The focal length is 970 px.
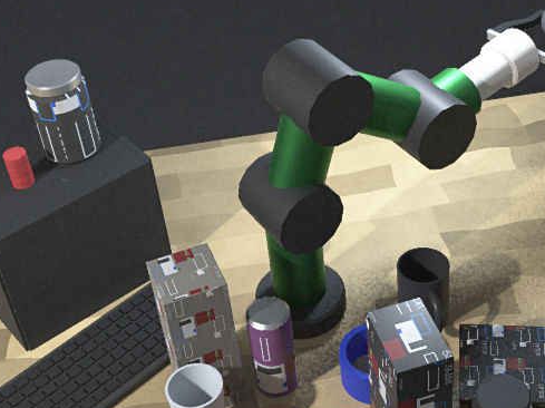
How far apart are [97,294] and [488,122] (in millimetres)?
709

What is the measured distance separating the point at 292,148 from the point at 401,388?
0.305 metres

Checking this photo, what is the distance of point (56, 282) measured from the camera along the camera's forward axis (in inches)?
50.92

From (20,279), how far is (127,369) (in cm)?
17.9

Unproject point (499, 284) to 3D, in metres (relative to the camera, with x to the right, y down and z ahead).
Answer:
(0.313, 0.111, 1.331)

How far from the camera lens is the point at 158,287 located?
43.25 inches

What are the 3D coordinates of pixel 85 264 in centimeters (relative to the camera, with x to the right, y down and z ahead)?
(-25.0, 8.1, 131.1)

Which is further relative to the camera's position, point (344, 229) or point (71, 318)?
point (344, 229)

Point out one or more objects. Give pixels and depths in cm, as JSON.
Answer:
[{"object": "book", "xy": [541, 362], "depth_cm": 120.0}, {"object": "cylinder", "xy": [18, 167], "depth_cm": 125.4}]

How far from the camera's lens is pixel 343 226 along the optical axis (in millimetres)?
1452

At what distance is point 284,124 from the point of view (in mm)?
1141

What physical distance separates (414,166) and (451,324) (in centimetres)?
34.1

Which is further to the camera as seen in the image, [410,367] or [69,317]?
[69,317]

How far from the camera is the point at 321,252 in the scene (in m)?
1.251

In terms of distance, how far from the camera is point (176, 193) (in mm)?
1550

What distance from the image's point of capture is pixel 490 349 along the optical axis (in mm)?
1224

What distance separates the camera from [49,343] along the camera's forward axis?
1330mm

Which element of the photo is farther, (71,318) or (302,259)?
(71,318)
